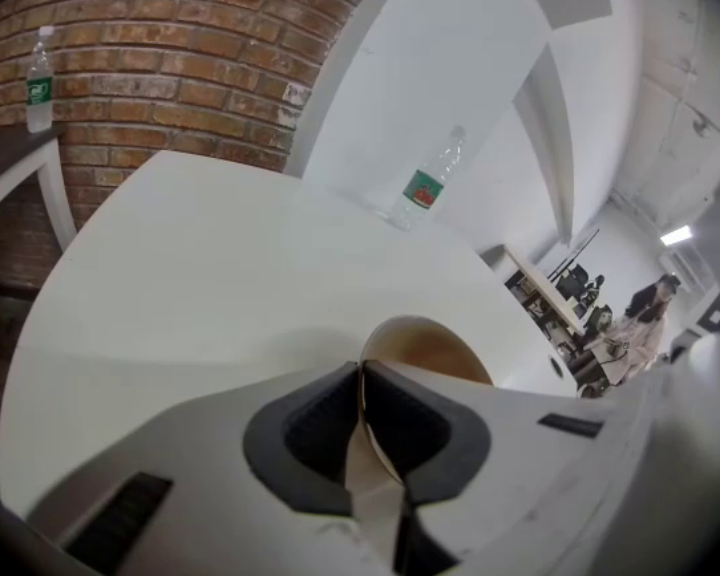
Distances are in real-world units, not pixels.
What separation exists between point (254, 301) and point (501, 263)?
1.924 m

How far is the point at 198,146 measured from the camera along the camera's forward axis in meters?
0.306

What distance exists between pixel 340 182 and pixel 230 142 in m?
0.289

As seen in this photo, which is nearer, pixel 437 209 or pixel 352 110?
pixel 352 110

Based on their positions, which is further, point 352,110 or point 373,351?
point 352,110

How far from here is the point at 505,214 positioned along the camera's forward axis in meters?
1.035

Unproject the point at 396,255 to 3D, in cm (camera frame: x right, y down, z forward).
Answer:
(5.6, -4.9, 30.0)

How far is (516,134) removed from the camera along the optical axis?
0.597m

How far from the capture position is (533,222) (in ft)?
4.215

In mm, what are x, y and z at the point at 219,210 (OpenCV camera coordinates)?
(-150, -80, 175)

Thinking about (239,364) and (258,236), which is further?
(258,236)

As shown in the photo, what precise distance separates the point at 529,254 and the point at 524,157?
1.478m

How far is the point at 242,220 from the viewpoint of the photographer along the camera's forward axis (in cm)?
18.4

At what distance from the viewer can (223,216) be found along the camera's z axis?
17.3cm

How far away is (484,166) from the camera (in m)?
0.689

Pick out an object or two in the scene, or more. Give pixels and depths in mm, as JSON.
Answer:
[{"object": "tan bowl", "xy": [436, 344], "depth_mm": 154}]

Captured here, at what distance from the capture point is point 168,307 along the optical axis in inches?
3.84

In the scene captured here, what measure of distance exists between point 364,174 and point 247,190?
0.774ft
